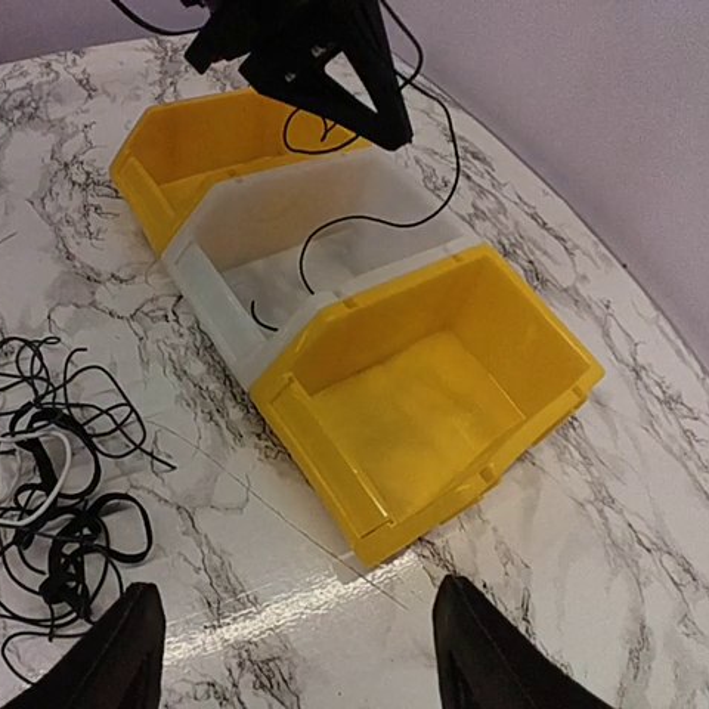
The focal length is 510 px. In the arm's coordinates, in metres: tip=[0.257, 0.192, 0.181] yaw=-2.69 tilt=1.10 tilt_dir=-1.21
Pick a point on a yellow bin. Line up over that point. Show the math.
Yellow bin: pixel (421, 383)
Where the gripper would land: (245, 649)
Gap right in the image ≈ 0.113 m
Gap up in the image ≈ 0.170 m
Image right, in the arm's axes = (cos(yaw), sin(yaw)) = (cos(-2.69), sin(-2.69)) = (-0.900, -0.436)
Image up, in the arm's axes = (-sin(yaw), cos(yaw)) = (0.436, -0.900)
Move = gap right · image right + gap up · image up = 0.113 · (-0.900, -0.436) + 0.170 · (0.436, -0.900) = (-0.028, -0.202) m
Goal = tip + move = (0.257, 0.192) + (-0.028, -0.202) = (0.229, -0.010) m
Distance to move = √((-0.028)² + (-0.202)²) = 0.204 m
Lined up already (within 0.02 m)? 0.204 ≥ 0.02, so no
